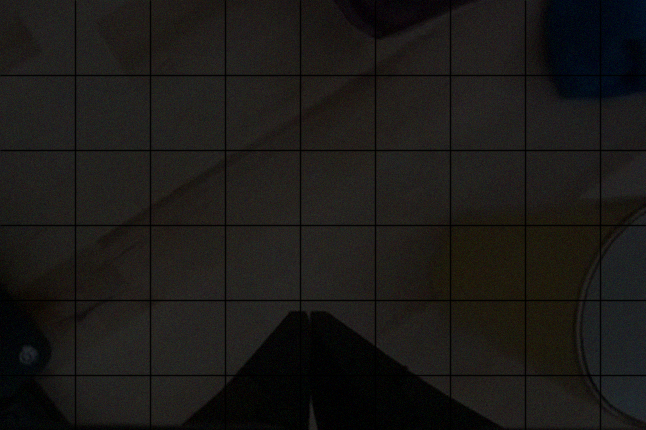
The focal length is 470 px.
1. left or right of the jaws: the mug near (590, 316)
right
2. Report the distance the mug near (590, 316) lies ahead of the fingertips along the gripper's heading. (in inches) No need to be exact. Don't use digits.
two inches
